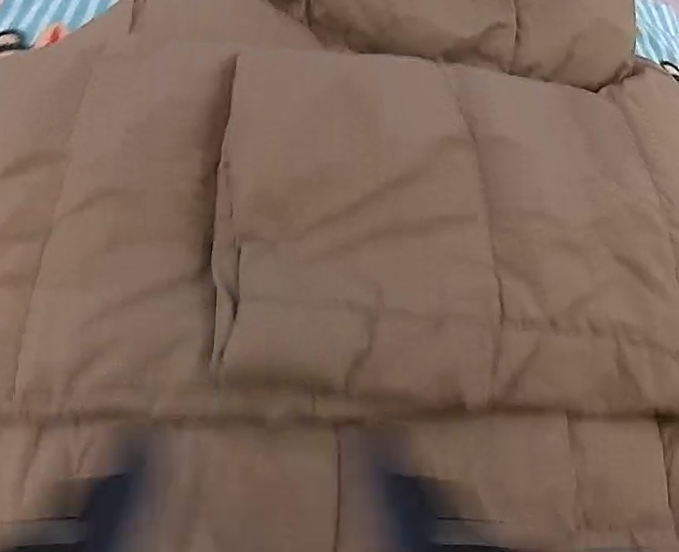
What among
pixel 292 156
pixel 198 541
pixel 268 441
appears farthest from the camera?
pixel 292 156

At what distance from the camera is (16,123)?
179mm

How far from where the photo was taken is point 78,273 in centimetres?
16.2

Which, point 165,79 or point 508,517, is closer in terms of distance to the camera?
point 508,517

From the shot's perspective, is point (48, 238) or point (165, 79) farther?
point (165, 79)

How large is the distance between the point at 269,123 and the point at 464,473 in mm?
144

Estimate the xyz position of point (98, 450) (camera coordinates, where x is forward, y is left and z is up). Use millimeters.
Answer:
(148, 78, -58)

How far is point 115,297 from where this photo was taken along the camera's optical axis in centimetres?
16.2

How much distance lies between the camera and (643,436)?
0.596 ft

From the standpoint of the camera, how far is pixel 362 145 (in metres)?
0.19

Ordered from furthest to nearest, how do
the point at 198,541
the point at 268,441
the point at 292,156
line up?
the point at 292,156 → the point at 268,441 → the point at 198,541

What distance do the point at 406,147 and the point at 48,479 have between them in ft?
0.58

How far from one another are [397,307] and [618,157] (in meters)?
0.14

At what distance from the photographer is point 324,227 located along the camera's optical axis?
17.6cm

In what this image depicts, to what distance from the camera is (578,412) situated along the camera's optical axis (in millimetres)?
179

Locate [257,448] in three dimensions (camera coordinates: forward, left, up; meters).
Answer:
(0.158, 0.026, -0.056)

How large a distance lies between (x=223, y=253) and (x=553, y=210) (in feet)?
0.42

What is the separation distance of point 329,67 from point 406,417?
139 millimetres

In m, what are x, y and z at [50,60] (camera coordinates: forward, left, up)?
(0.194, 0.129, 0.104)

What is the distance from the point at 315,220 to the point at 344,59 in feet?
0.26

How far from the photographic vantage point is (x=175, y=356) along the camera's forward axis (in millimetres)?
160

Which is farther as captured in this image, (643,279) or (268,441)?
(643,279)

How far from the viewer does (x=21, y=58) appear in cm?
19.6
